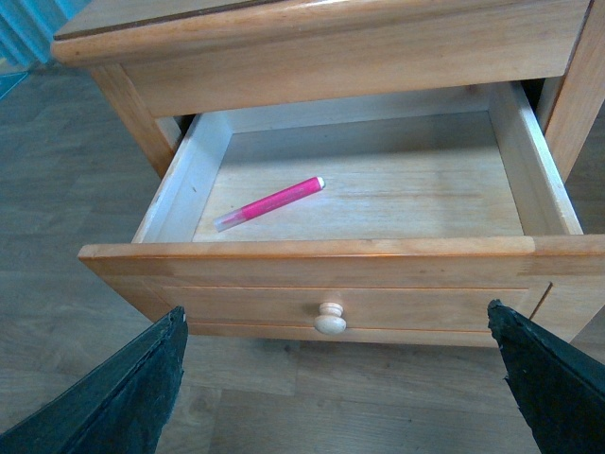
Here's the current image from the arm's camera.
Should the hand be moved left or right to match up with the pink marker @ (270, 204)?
left
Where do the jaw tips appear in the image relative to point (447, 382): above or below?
above
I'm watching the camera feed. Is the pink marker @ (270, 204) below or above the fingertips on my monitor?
above
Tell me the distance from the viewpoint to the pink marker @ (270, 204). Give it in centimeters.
42.1 cm
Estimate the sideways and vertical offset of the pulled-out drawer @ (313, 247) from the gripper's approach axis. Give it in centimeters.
0.1 cm left, 6.3 cm down
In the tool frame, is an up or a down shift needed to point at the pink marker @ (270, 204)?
down
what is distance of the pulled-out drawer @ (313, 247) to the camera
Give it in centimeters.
24.7 cm
